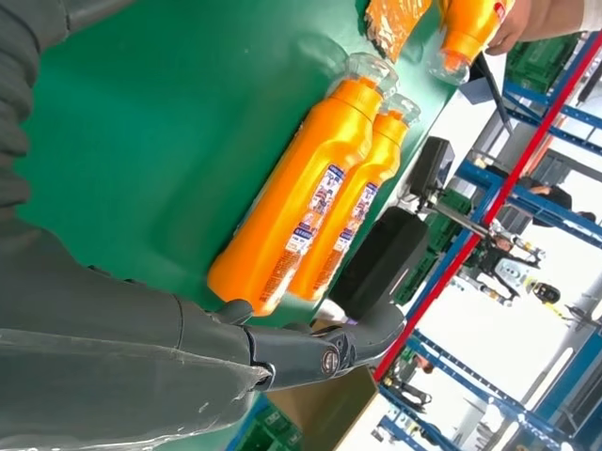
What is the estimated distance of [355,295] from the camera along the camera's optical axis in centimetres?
83.8

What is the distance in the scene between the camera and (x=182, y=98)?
11.76 inches

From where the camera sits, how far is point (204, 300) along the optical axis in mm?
471

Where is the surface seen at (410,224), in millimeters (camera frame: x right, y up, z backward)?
(234, 3, -861)

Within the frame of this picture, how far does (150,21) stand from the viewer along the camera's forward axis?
248 millimetres

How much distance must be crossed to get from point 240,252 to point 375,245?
1.617 ft

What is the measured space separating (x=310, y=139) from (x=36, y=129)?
0.780ft

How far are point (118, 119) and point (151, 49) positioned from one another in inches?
1.98

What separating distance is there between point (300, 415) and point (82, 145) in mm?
723

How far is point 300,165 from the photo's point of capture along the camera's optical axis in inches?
15.81

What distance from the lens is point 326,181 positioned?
418 mm

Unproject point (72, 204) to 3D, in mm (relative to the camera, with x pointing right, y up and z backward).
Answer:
(-153, 14, -272)

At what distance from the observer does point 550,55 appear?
7.485ft

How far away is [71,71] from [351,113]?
0.836 ft

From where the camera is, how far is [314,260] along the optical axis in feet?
1.72

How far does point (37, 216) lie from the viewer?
257mm

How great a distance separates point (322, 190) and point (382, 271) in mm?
463

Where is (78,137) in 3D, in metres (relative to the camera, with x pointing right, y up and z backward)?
(-0.137, 0.054, -0.250)
